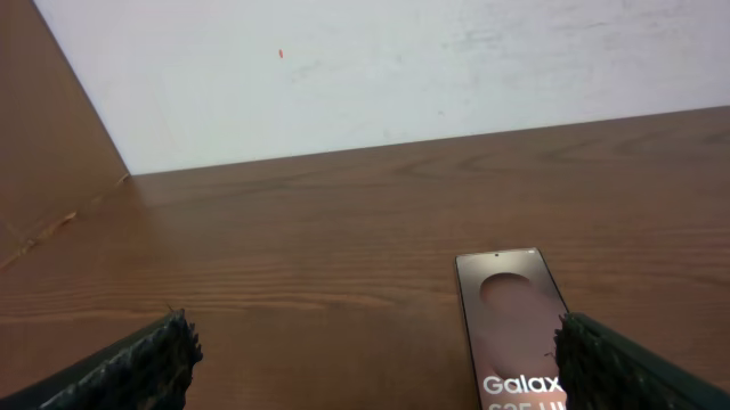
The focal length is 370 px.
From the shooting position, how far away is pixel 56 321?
0.37m

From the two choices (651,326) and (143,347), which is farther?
(651,326)

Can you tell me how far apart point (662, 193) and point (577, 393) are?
1.322 feet

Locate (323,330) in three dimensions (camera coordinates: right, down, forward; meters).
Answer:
(-0.037, 0.104, 0.308)

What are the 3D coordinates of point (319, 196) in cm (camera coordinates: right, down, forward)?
(-6.5, -1.2, 50.2)

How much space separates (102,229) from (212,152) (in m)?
0.21

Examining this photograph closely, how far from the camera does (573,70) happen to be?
52.8cm

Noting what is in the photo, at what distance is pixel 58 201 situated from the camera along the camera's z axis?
1.838 feet

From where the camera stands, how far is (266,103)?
59.7 cm

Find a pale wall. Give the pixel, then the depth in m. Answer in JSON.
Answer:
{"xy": [398, 68], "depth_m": 0.550}

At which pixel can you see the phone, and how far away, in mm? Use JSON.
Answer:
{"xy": [510, 313], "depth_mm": 289}

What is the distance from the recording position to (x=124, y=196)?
612mm

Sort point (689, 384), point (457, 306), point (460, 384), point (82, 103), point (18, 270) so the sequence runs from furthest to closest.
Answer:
point (82, 103) → point (18, 270) → point (457, 306) → point (460, 384) → point (689, 384)

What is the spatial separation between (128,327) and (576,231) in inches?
17.33

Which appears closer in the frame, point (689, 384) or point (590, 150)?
point (689, 384)

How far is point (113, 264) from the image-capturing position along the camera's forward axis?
443 millimetres

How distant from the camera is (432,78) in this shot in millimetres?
552

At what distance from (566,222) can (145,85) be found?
2.115 feet

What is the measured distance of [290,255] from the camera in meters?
0.40
